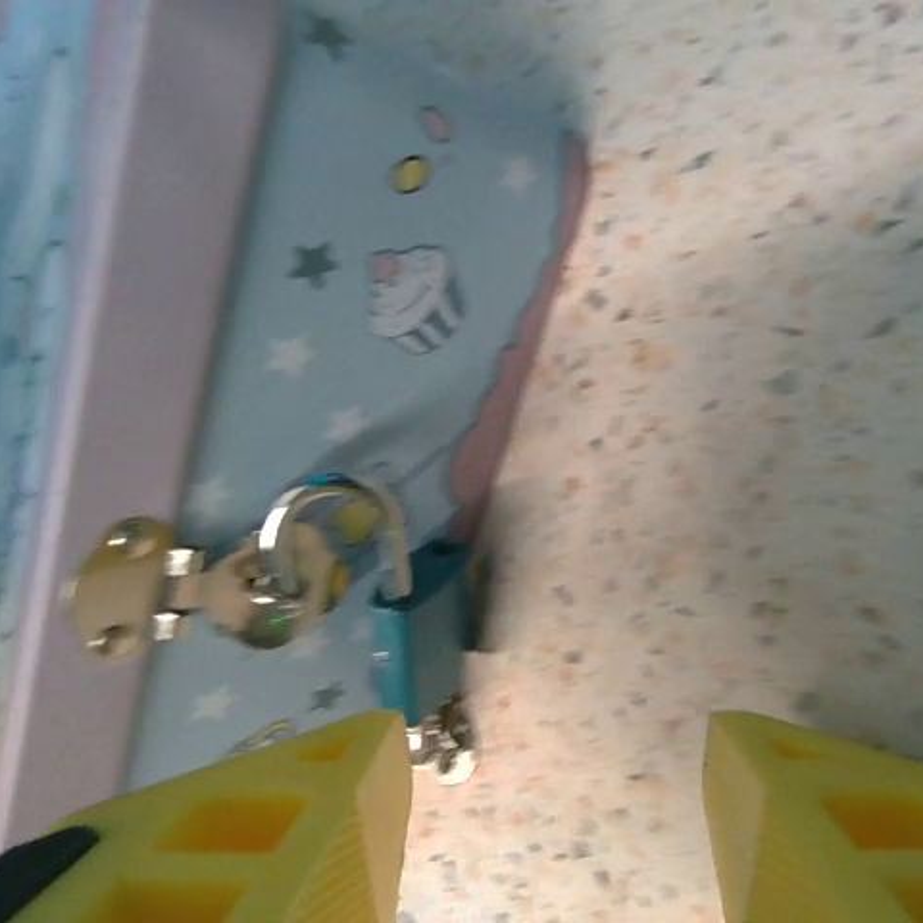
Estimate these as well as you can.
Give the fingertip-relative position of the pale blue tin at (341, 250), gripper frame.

Left: 3.1 centimeters, then up: 5.3 centimeters, then forward: 4.2 centimeters.

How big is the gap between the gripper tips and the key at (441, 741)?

6.1 centimeters.

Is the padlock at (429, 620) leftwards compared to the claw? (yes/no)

Yes.

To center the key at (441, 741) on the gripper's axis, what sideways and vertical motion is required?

Left: 2.2 centimeters, then down: 4.0 centimeters.

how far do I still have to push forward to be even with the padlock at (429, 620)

3.8 centimeters.

